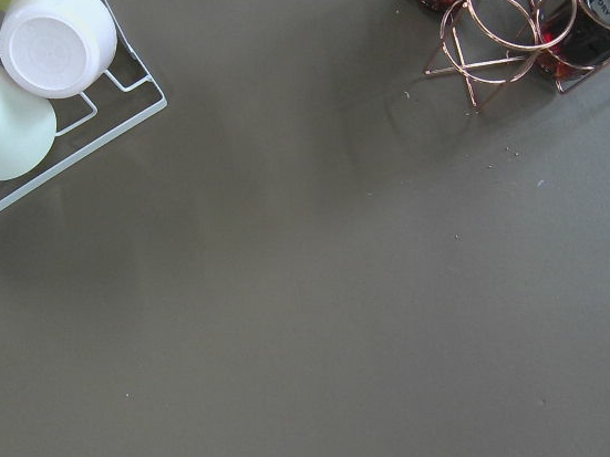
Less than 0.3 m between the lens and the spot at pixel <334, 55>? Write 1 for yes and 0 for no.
0

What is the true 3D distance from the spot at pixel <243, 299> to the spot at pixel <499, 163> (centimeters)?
about 27.0 cm

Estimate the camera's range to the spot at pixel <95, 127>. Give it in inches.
about 18.1 in

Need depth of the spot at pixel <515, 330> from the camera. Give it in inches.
about 18.1 in

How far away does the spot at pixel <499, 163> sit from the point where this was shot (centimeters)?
about 48.8 cm

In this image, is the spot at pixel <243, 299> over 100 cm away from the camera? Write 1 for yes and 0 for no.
0

